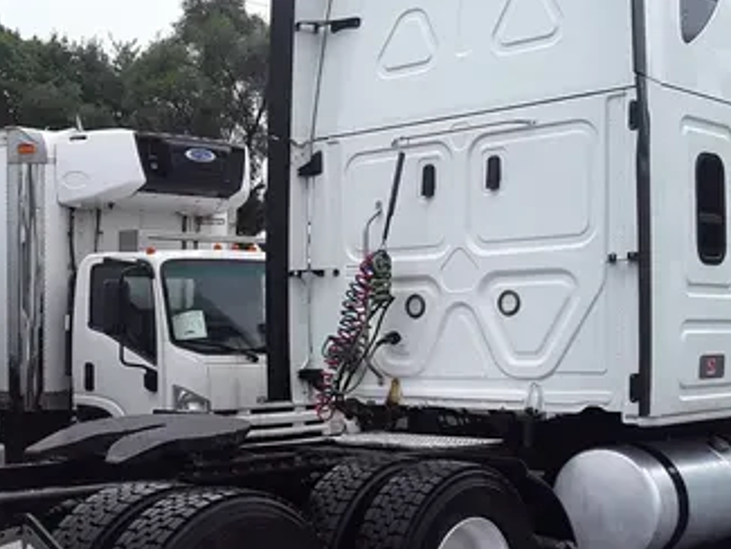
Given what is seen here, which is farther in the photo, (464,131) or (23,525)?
(464,131)

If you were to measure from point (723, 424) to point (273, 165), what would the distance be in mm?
3112

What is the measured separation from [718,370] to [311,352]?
7.55 feet

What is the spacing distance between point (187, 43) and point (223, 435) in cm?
2643

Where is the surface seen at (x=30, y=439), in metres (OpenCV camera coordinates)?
(-2.92, 1.43, 9.87)

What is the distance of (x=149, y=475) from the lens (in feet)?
15.6

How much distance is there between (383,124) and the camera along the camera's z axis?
22.2 ft

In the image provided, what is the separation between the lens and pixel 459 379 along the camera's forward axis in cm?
630

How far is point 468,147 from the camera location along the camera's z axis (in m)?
6.39

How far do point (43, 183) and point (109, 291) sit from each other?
148 centimetres

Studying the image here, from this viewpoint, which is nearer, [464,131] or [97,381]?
[464,131]

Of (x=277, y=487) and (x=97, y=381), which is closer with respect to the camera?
(x=277, y=487)

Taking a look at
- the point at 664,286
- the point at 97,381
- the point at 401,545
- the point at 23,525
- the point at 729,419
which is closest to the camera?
the point at 23,525

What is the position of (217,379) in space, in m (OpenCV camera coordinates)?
(-1.12, 0.78, 8.62)

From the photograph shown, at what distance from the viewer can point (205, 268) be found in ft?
30.1

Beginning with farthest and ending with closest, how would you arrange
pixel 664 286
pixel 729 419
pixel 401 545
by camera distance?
1. pixel 729 419
2. pixel 664 286
3. pixel 401 545

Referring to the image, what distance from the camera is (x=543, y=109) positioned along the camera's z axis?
20.1ft

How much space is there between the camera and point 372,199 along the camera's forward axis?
6.75 m

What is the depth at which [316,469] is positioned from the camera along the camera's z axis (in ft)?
16.8

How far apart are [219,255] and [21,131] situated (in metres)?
2.08

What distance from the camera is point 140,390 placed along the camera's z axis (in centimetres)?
881

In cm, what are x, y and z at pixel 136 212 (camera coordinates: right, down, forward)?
(-204, -55, 1028)

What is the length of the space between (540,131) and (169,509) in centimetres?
316
